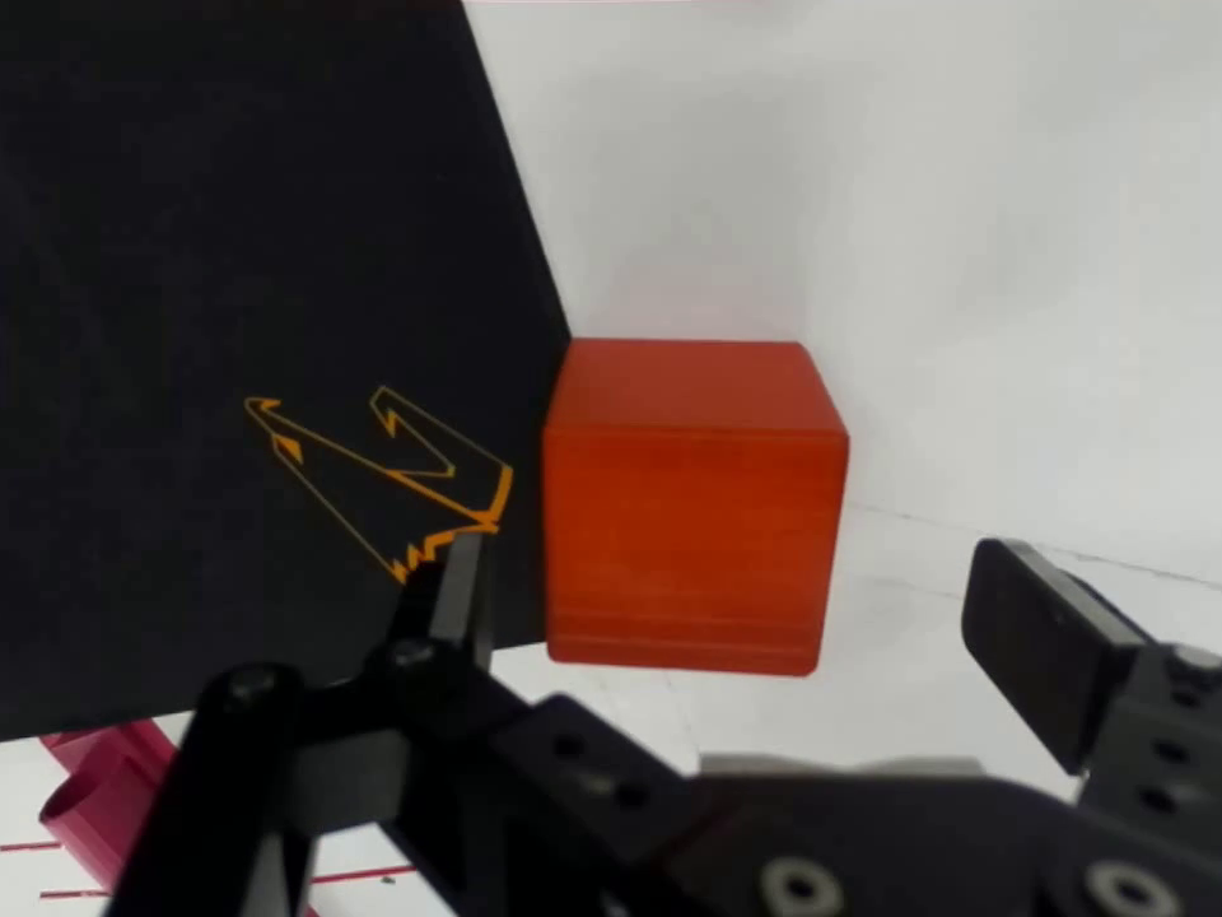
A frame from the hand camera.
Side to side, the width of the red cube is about 0.051 meters.
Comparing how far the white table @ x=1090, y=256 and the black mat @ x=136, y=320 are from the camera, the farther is the black mat.
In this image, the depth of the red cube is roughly 0.163 meters.
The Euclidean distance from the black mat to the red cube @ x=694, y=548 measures 0.144 meters.
